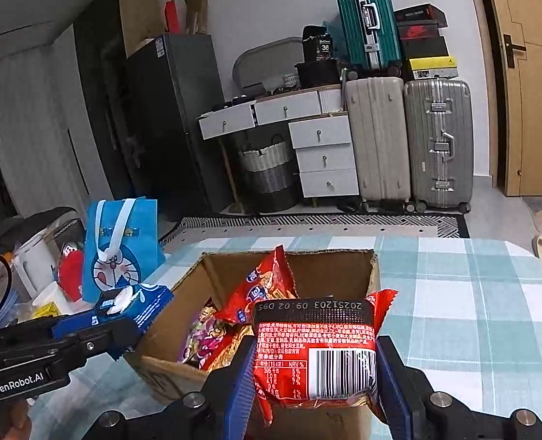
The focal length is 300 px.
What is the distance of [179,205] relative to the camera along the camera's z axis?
3045 mm

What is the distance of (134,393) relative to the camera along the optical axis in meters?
0.317

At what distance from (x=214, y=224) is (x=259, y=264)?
2342mm

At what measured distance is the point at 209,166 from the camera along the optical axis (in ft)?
9.128

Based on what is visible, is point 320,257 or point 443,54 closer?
point 320,257

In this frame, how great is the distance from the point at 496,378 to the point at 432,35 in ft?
6.934

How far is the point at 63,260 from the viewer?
2.665 ft

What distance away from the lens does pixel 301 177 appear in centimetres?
225.0

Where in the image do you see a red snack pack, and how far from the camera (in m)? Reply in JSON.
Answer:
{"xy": [319, 352], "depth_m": 0.106}

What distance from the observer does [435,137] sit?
1562 millimetres

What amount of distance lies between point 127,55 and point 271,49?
147.5cm

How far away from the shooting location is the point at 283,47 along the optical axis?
2.352 metres

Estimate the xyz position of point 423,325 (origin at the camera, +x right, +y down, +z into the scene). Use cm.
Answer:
(18.3, 12.5, 30.8)

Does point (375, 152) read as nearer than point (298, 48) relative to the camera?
Yes

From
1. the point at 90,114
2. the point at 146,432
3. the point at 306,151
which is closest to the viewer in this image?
the point at 146,432

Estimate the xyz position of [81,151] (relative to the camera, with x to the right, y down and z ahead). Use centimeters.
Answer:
(-228.2, -90.5, 297.3)

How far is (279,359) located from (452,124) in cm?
185.1

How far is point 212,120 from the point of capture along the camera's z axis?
2379mm
